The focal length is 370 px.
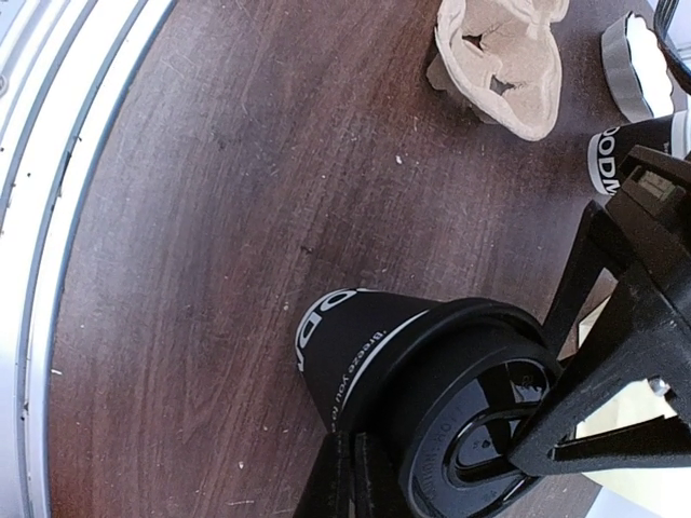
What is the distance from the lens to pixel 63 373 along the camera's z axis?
5.76 inches

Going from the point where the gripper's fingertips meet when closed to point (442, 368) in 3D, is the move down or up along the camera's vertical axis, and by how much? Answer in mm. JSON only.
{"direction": "up", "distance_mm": 25}

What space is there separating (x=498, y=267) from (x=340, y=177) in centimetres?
13.3

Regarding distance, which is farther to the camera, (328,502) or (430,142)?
(430,142)

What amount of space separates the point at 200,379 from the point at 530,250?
0.247m

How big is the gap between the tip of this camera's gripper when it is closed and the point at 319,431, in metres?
0.129

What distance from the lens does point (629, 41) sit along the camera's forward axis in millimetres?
256

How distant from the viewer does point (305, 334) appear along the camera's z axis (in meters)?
0.177

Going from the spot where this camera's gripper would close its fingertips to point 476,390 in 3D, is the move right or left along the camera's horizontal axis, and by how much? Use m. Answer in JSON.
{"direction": "right", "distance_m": 0.034}

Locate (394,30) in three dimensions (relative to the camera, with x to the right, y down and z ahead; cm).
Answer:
(2.8, -14.2, 20.1)

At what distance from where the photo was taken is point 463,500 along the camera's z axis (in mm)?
98

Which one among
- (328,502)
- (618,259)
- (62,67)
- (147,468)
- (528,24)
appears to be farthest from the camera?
(528,24)

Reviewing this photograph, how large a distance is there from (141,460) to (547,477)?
16.10 inches

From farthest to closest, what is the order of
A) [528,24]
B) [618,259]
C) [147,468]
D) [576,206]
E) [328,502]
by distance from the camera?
[576,206]
[528,24]
[147,468]
[618,259]
[328,502]

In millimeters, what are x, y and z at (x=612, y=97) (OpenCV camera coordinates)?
(289, -175, 307)

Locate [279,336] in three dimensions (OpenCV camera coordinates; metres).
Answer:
(-0.039, 0.043, 0.193)

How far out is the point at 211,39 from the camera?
0.160m

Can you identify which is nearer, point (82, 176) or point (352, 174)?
point (82, 176)

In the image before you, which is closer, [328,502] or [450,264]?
[328,502]

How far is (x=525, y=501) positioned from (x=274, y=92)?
1.491 ft

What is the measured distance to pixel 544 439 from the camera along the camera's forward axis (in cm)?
8.8

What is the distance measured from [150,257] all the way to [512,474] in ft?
0.596

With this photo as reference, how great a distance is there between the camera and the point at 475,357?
0.298ft

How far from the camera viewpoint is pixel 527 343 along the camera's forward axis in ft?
0.323

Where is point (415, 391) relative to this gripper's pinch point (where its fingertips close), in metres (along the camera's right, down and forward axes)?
(0.015, -0.019, -0.001)

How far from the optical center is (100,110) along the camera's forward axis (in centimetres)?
14.3

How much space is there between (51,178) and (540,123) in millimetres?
277
